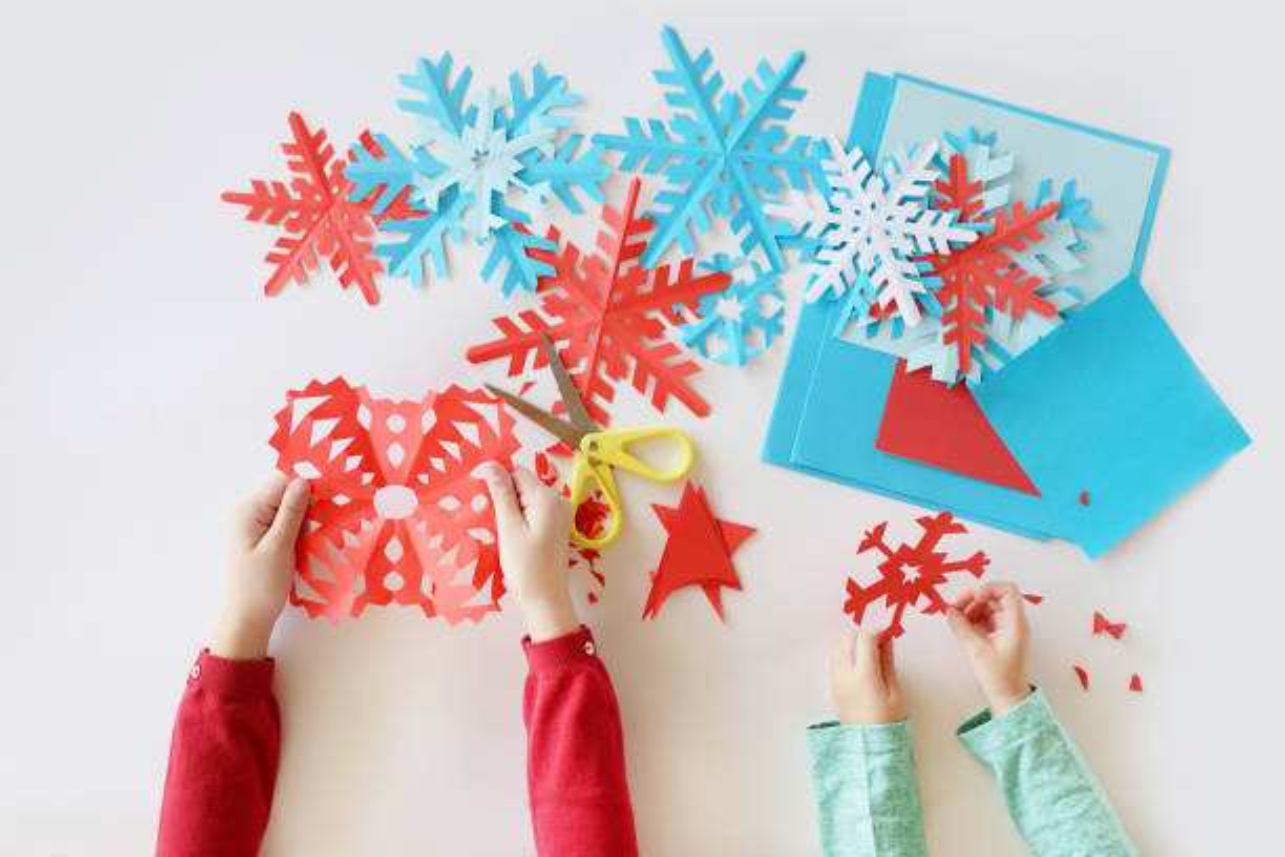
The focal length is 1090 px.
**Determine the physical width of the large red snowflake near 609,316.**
7.0 inches

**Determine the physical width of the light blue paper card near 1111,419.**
5.5 inches

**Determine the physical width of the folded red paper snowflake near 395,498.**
6.1 inches

